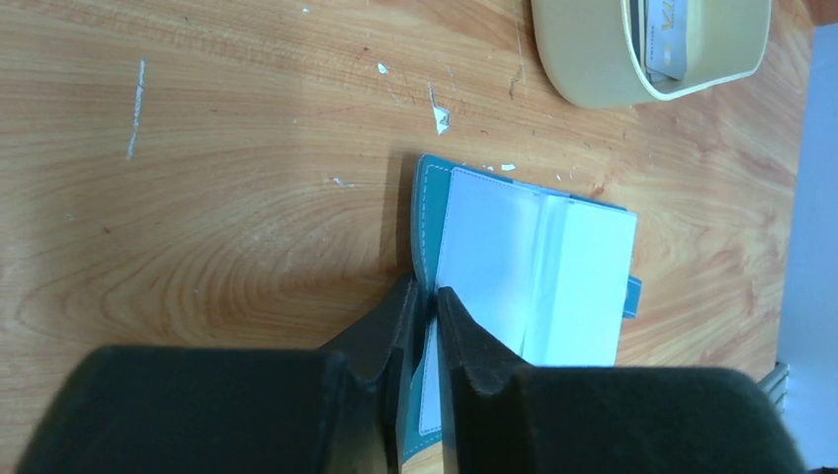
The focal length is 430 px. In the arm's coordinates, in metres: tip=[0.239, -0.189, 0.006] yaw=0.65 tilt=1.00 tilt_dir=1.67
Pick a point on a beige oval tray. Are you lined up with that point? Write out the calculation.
Beige oval tray: pixel (594, 59)
Spot straight below the gripper: (411, 290)
Error right in the picture ≈ 0.063 m
Error up in the picture ≈ 0.088 m
Picture right, in the arm's axes = (cos(yaw), sin(yaw)) = (cos(0.65), sin(0.65)) = (0.796, 0.605)
Picture up, in the arm's axes = (-sin(yaw), cos(yaw)) = (-0.605, 0.796)
Move = error right × picture right + error up × picture up = 0.063 × (0.796, 0.605) + 0.088 × (-0.605, 0.796) = (-0.003, 0.108) m
Target = tip + move = (0.239, -0.189) + (-0.003, 0.108) = (0.236, -0.081) m
Distance to move = √((-0.003)² + 0.108²) = 0.108 m
Lined up (within 0.02 m)? 0.108 ≥ 0.02, so no
